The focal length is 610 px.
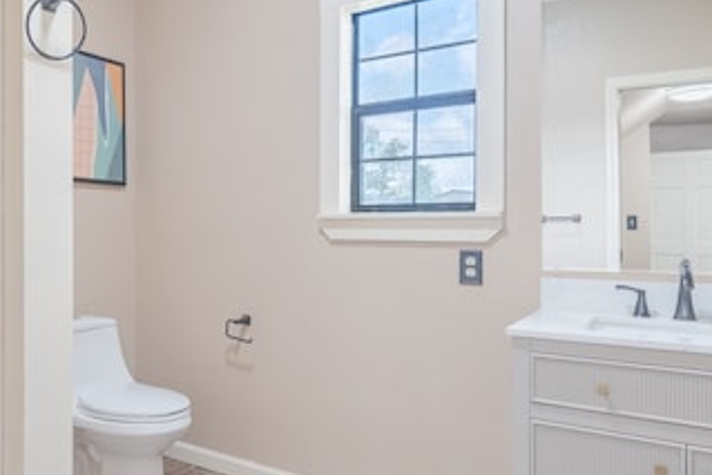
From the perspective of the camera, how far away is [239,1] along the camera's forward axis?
2.67 m

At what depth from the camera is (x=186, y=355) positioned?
2845mm

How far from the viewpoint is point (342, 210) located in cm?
249

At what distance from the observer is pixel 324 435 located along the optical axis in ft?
8.31

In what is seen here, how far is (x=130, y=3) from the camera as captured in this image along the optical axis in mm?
2918

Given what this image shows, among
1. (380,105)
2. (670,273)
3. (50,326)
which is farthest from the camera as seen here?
(380,105)

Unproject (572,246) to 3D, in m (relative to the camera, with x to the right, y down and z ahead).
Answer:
(0.68, 0.03, 2.13)

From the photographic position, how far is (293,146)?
2.57 metres

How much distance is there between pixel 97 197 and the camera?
2.74 meters

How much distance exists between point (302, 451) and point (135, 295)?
1.16 m

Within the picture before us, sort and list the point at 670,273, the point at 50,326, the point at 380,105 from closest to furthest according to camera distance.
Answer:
1. the point at 50,326
2. the point at 670,273
3. the point at 380,105

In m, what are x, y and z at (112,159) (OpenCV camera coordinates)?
(-1.20, -0.38, 2.80)

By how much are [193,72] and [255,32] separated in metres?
0.39

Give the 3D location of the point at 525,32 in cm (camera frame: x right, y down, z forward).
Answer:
(55, -70, 216)

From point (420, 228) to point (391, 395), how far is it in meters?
0.65

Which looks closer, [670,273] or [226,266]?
[670,273]

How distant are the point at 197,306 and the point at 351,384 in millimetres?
848

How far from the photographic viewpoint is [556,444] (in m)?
1.67

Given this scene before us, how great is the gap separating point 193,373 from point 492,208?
1583mm

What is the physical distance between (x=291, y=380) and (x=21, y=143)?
1587mm

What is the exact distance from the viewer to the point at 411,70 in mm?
2446

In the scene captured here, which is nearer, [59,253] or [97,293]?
[59,253]

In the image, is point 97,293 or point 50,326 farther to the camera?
point 97,293
